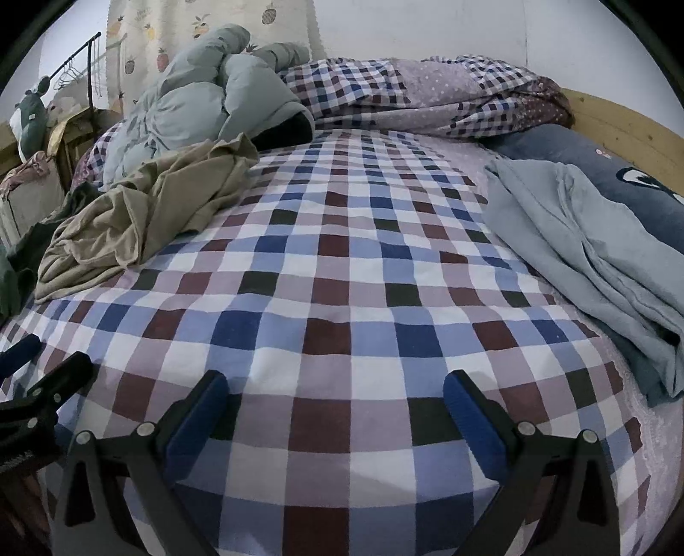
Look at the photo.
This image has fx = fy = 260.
The distance from the camera to point [464, 248] is 22.4 cm.
The z-distance from the camera to point [204, 279] is 17.5 cm.
Between point [165, 371] and point [133, 272], the one that comes first in depth is point [165, 371].
The nearer to the camera, of point [302, 127] and point [191, 480], is point [191, 480].
